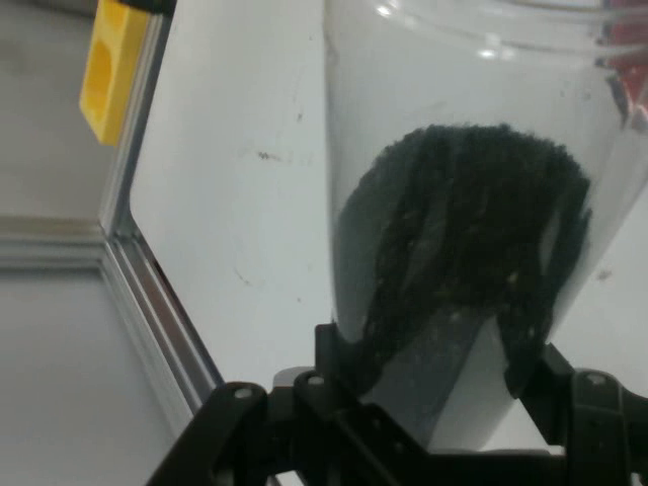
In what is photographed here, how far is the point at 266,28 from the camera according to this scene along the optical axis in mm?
553

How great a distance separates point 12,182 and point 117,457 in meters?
0.580

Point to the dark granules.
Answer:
[465, 244]

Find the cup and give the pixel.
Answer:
(476, 204)

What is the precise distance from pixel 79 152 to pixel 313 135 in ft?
2.915

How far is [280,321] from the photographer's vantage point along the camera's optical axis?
0.527m

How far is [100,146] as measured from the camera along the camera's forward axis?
4.215ft

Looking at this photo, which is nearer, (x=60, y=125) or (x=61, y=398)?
(x=61, y=398)

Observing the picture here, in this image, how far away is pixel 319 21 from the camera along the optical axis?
491 millimetres

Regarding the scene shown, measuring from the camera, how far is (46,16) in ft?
5.785

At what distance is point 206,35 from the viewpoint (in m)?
0.649

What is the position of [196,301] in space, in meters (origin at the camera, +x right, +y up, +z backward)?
(-0.137, -0.063, -0.659)

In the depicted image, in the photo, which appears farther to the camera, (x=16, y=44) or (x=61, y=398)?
(x=16, y=44)

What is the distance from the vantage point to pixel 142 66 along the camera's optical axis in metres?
0.861

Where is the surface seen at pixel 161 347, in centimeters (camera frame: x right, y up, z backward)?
(-21.9, -14.2, -82.7)

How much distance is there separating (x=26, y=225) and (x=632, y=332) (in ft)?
2.782

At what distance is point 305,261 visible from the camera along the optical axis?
50.0 centimetres

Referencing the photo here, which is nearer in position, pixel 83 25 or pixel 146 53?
pixel 146 53

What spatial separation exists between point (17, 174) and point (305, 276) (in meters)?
0.807
